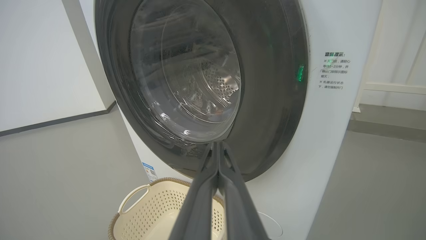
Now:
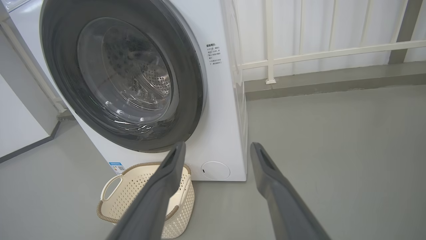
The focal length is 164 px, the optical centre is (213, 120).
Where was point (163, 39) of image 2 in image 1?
[256, 32]
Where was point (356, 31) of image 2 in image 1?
out of view
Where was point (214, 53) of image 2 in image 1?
[335, 70]
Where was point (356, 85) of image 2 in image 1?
out of view
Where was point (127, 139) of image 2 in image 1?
[165, 151]
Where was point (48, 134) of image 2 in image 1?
[104, 108]
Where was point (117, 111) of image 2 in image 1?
[162, 115]
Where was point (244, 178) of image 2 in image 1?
out of view
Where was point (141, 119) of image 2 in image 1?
[185, 132]
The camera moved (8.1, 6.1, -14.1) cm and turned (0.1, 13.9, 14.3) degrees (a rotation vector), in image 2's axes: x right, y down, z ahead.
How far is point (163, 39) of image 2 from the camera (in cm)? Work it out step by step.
Same point in image 1: (256, 32)
Lens distortion: small
Corrected for the turn = (256, 32) rotated by (-0.1, -13.9, -14.3) degrees = (193, 31)
Parallax in x = 193 − 163 = 30 px
Pixels from centre = 193 − 213 = -20 px
Depth = (focal length × move right − pixels from centre × move ahead) ÷ parallax = (164 × 8.1 − (-20) × (-14.1)) ÷ 30 = (1328.4 − 282) ÷ 30 = 1046.4 ÷ 30 = 34.9 cm
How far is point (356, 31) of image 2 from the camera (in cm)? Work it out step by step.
Same point in image 1: out of view, so can't triangulate
Depth ≈ 98.7 cm
